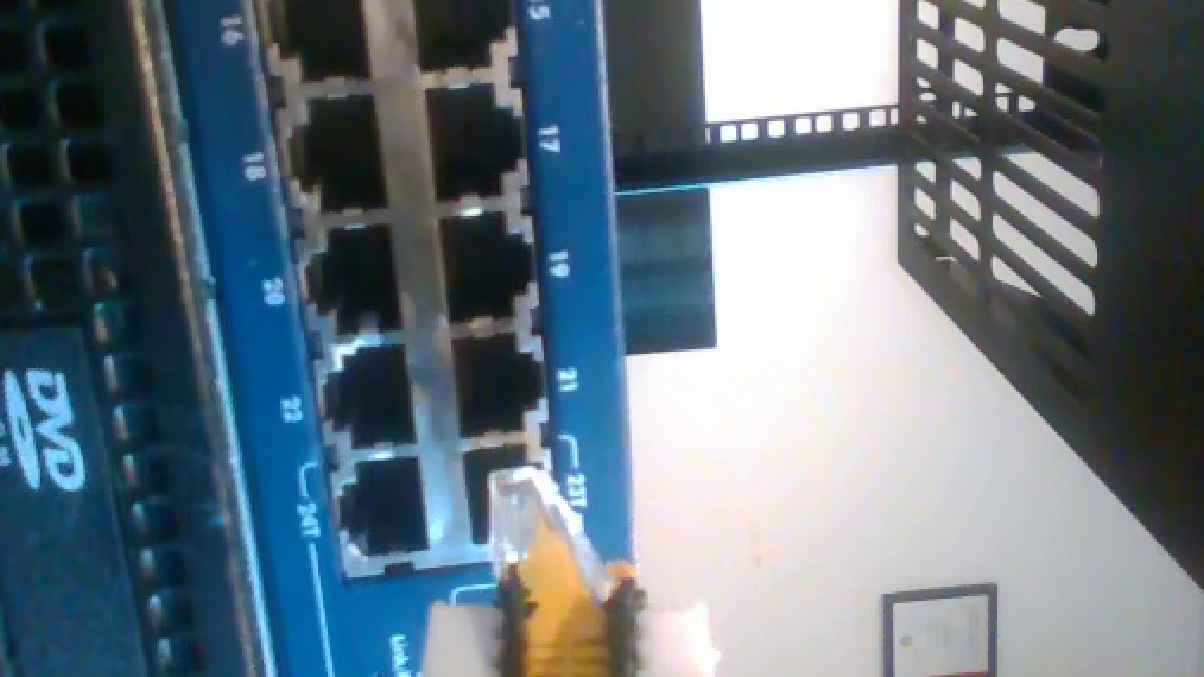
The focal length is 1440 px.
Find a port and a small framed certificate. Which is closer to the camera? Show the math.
Port: pixel (473, 131), depth ≈ 15.5 cm
Small framed certificate: pixel (936, 630), depth ≈ 381.2 cm
Compare the depths: 15.5 < 381.2
Closer: port
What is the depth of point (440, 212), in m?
0.158
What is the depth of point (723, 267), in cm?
305.0
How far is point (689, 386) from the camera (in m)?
3.140
